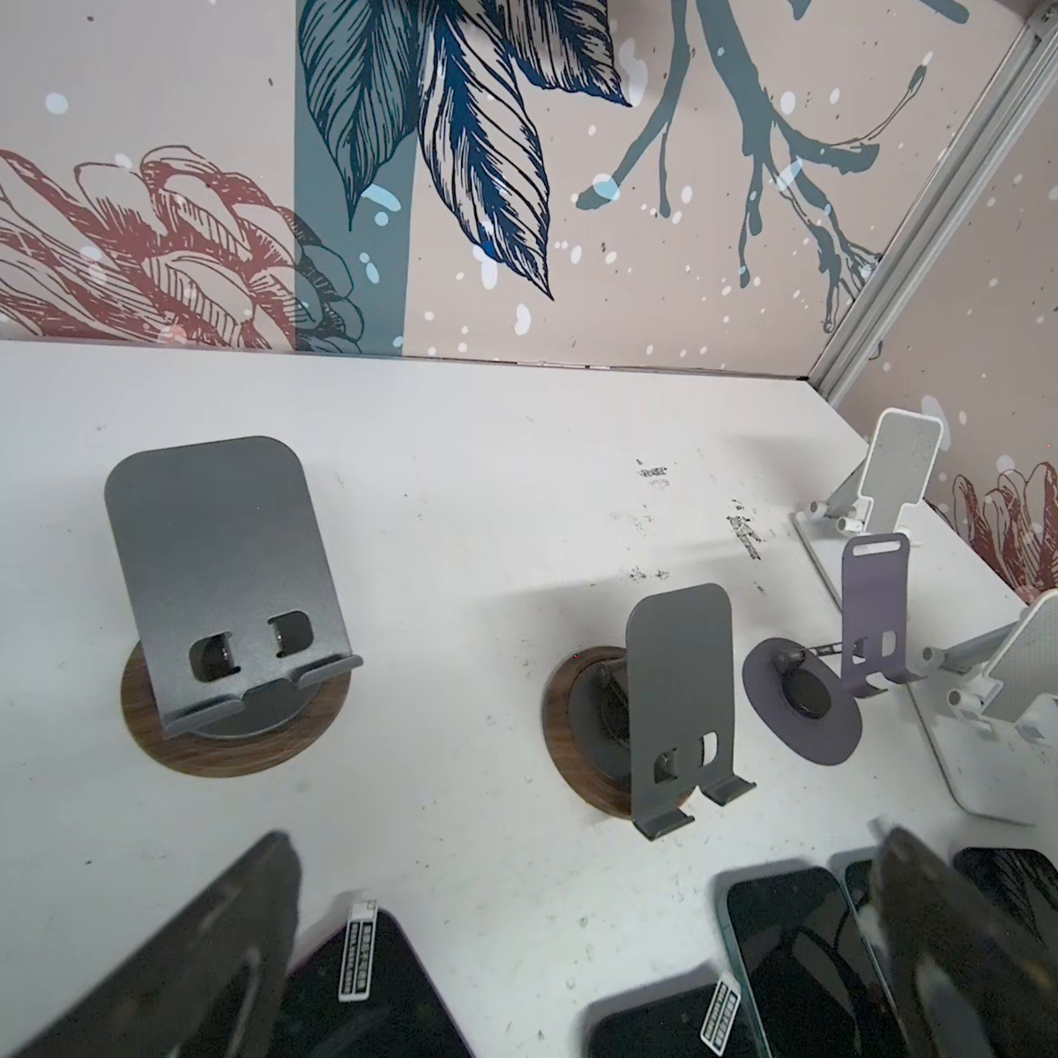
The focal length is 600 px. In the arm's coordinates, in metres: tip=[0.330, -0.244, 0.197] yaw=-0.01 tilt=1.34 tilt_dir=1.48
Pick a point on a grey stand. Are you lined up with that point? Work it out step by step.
Grey stand: at (212, 512)
Going straight down, the gripper lands: below the image
Error right in the image ≈ -0.119 m
Error up in the image ≈ 0.142 m
Image right, in the arm's axes = (cos(yaw), sin(yaw)) = (cos(-0.01), sin(-0.01)) = (1.000, -0.010)
Image up, in the arm's axes = (-sin(yaw), cos(yaw)) = (0.010, 1.000)
Move = error right × image right + error up × image up = -0.119 × (1.000, -0.010) + 0.142 × (0.010, 1.000) = (-0.118, 0.143) m
Target = tip + move = (0.330, -0.244) + (-0.118, 0.143) = (0.212, -0.101) m
Distance to move = √((-0.118)² + 0.143²) = 0.185 m
Lined up (within 0.02 m)? 0.185 ≥ 0.02, so no
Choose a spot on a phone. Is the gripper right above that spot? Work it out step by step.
Phone: at (817, 1001)
Going straight down, the gripper lands: below the image
Error right in the image ≈ 0.171 m
Error up in the image ≈ 0.030 m
Image right, in the arm's axes = (cos(yaw), sin(yaw)) = (cos(-0.01), sin(-0.01)) = (1.000, -0.010)
Image up, in the arm's axes = (-sin(yaw), cos(yaw)) = (0.010, 1.000)
Move = error right × image right + error up × image up = 0.171 × (1.000, -0.010) + 0.030 × (0.010, 1.000) = (0.171, 0.028) m
Target = tip + move = (0.330, -0.244) + (0.171, 0.028) = (0.501, -0.216) m
Distance to move = √(0.171² + 0.028²) = 0.173 m
Lined up (within 0.02 m)? 0.173 ≥ 0.02, so no
